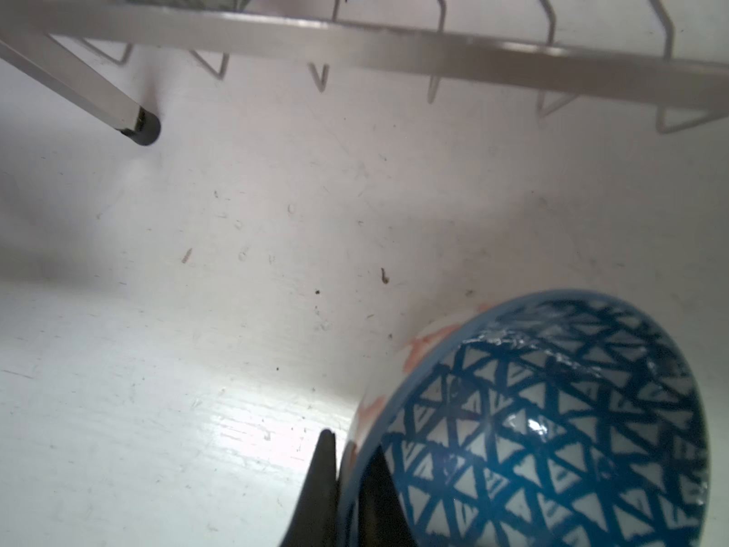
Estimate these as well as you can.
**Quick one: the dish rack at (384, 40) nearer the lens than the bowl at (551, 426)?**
Yes

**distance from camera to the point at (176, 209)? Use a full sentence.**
The distance from the camera to the point at (176, 209) is 145 mm.

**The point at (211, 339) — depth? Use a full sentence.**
Along the camera's viewing axis, the point at (211, 339) is 145 mm out.

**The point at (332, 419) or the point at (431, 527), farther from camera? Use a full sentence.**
Of the two, the point at (332, 419) and the point at (431, 527), the farther is the point at (332, 419).

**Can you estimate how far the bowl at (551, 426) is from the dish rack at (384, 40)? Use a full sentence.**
The distance from the dish rack at (384, 40) to the bowl at (551, 426) is 135 mm.

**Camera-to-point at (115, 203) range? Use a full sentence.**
Measured from the camera, the point at (115, 203) is 146 mm away.

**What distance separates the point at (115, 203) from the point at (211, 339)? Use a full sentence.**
Measured point to point, the point at (115, 203) and the point at (211, 339) are 80 mm apart.

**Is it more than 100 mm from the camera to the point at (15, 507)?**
Yes

